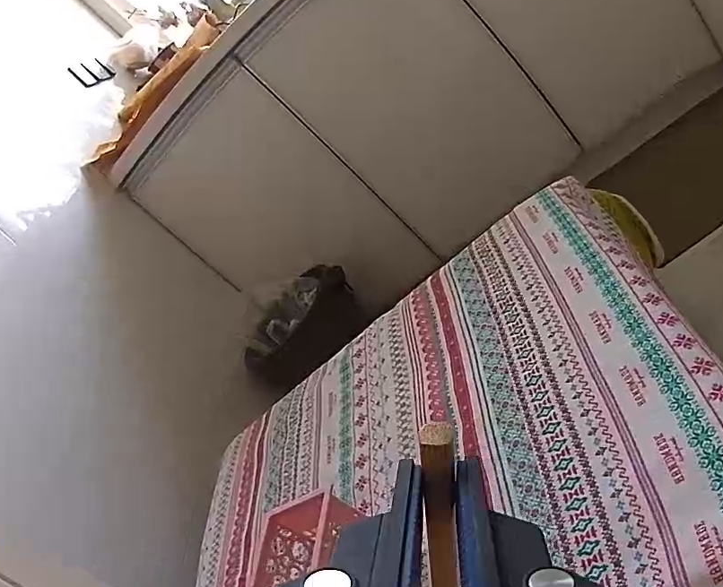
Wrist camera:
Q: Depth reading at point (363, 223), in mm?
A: Close to 1180 millimeters.
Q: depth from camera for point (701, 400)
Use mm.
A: Roughly 287 millimeters.
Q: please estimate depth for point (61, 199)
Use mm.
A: Around 987 millimeters.
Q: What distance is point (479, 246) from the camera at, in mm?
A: Looks like 614 millimeters.
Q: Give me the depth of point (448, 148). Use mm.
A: Roughly 1084 millimeters.
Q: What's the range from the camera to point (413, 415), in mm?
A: The depth is 504 millimeters.
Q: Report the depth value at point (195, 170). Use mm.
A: Looks like 1128 millimeters.
